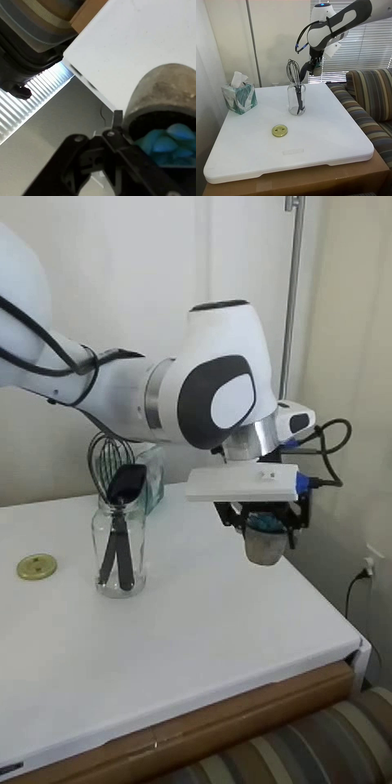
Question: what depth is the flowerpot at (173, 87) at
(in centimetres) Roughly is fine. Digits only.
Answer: 11

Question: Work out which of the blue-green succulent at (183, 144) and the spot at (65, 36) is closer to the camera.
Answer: blue-green succulent at (183, 144)

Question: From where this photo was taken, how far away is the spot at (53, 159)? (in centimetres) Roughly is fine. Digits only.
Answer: 10

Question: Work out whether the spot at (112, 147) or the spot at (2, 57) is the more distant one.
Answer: spot at (2, 57)

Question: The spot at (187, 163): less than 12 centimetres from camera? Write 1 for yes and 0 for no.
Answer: 1

